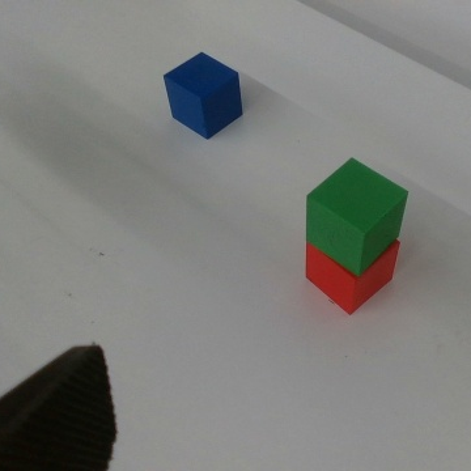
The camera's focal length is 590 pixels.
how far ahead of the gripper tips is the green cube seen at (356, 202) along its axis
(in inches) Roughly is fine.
11 in
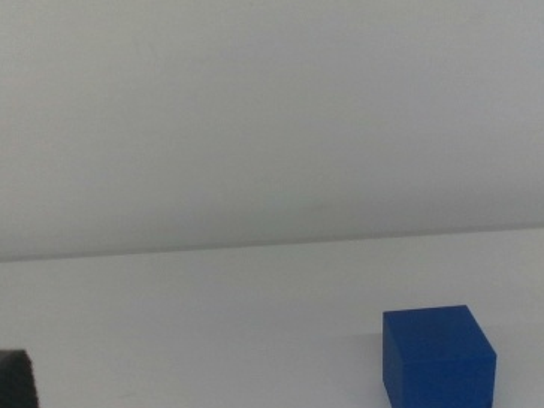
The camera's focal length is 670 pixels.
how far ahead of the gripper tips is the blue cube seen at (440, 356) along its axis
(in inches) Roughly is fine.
8 in
